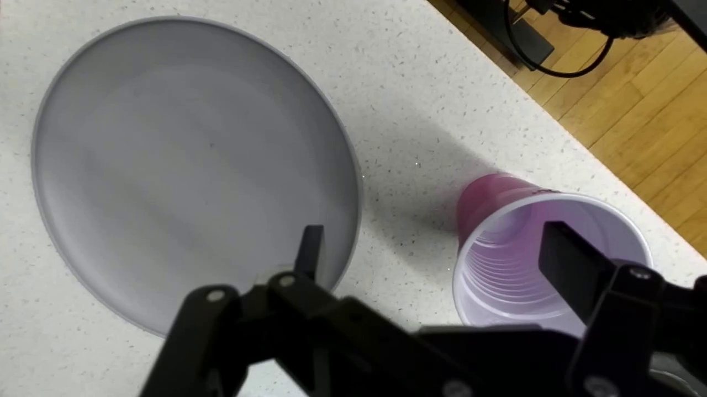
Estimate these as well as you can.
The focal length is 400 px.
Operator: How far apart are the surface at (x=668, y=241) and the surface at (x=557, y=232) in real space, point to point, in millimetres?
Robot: 218mm
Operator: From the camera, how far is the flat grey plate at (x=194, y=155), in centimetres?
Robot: 31.8cm
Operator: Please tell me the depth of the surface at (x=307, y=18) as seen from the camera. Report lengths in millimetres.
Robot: 285mm
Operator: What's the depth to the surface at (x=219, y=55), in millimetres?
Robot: 294mm
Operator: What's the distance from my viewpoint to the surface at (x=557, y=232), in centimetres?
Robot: 15.0cm
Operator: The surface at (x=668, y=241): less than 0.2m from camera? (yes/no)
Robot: No
